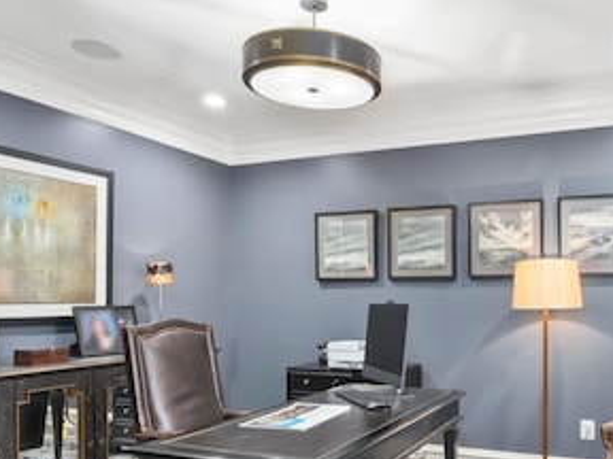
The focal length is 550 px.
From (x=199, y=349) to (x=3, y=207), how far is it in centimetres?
141

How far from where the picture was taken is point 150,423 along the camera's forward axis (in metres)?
2.55

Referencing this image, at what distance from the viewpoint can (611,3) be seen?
8.23 ft

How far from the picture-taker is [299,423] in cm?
211

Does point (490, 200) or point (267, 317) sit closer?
point (490, 200)

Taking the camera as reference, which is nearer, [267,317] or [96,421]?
[96,421]

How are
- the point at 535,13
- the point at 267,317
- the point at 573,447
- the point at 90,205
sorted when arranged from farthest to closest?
the point at 267,317
the point at 90,205
the point at 573,447
the point at 535,13

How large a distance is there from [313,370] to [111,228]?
160 cm

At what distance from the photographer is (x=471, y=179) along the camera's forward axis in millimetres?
3909

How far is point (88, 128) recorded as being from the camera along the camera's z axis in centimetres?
405

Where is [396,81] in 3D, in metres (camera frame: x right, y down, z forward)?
(0.61, -0.91, 3.62)

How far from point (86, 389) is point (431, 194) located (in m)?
2.52

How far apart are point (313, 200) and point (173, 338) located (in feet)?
6.84

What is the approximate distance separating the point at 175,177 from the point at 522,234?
260cm

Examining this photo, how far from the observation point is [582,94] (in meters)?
3.47

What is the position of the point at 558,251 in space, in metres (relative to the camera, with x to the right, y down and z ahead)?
(1.71, 0.14, 3.49)

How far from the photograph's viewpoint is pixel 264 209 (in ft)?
16.0

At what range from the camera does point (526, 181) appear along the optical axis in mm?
3685

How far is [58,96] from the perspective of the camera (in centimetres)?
386

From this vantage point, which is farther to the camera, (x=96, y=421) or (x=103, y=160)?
(x=103, y=160)

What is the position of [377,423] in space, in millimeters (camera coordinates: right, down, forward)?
(277, 751, 2038)

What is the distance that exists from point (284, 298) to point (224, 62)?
1.90m

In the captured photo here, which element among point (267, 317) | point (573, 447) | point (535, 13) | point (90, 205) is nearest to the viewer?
point (535, 13)
